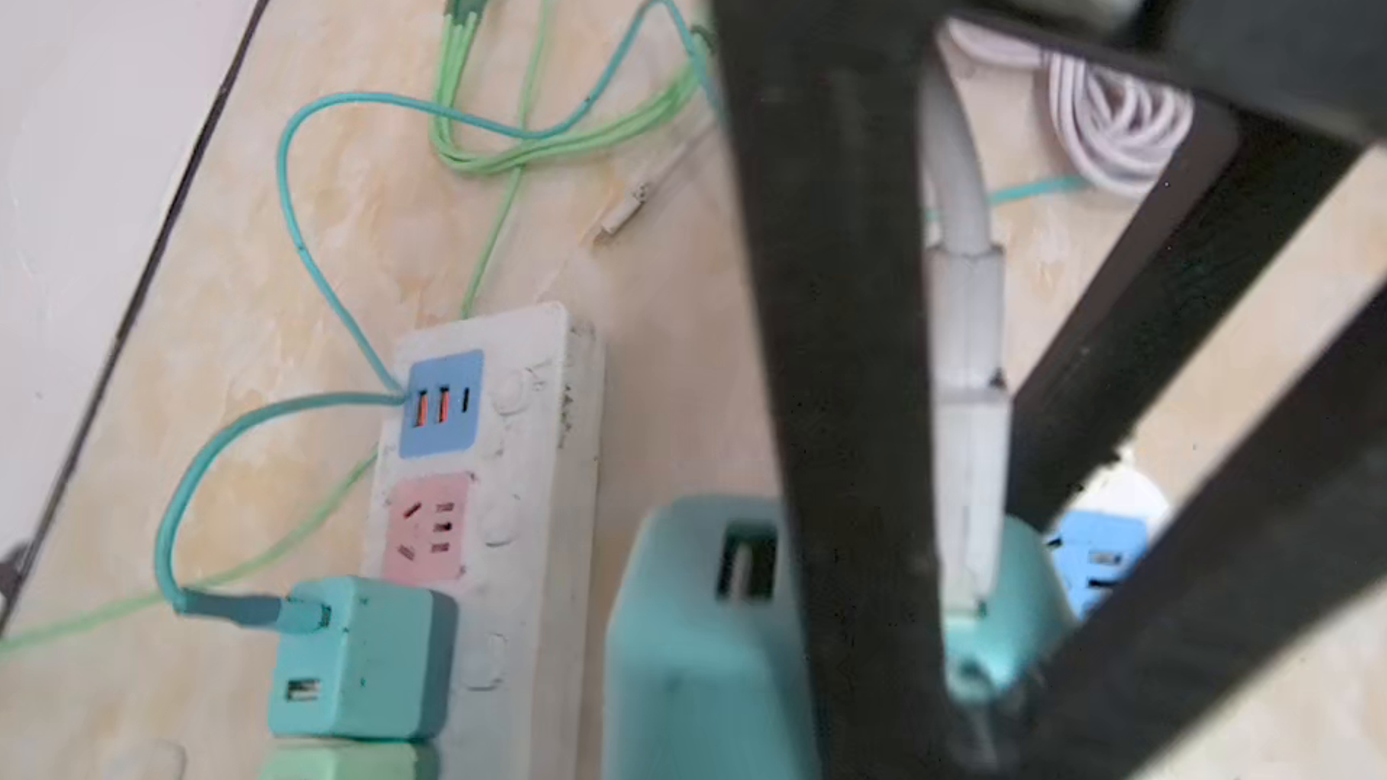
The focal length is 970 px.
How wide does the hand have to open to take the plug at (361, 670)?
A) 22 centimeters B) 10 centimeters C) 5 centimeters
C
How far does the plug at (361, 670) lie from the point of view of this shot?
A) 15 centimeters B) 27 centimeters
B
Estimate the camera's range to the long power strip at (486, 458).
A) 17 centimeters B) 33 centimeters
B
